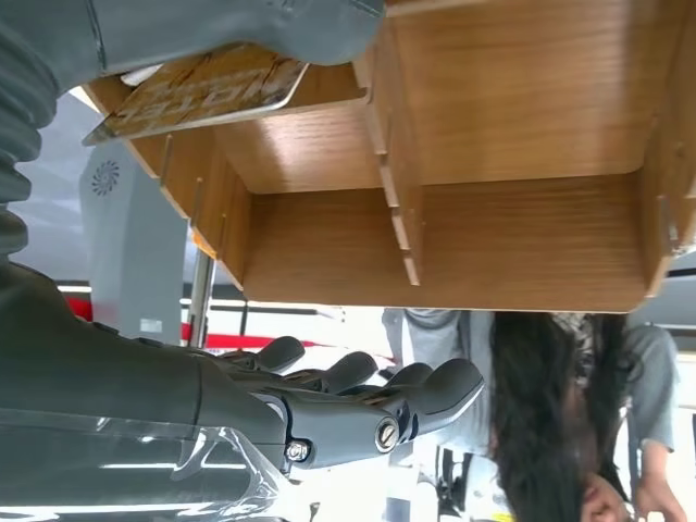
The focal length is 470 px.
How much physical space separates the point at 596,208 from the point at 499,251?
1.76 inches

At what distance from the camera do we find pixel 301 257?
0.245 meters

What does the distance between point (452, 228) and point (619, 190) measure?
72 mm

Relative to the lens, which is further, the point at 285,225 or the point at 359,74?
the point at 285,225

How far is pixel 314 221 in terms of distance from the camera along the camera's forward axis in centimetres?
24.7

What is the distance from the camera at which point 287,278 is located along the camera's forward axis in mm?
245

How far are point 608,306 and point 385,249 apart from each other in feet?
0.328

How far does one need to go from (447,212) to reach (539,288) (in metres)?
0.055

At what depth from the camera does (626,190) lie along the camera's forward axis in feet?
0.669

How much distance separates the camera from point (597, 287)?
19.9 centimetres

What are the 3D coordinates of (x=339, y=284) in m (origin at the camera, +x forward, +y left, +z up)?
(0.235, 0.004, -0.012)

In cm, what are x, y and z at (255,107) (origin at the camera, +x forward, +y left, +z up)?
(9.8, 1.9, 3.2)

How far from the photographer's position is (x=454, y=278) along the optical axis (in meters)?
0.218

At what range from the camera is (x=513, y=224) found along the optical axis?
216mm

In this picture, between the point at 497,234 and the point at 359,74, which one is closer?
the point at 359,74

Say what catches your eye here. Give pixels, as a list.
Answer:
- room key (204, 92)

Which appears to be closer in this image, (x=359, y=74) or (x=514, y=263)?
(x=359, y=74)

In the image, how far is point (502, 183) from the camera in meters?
0.222
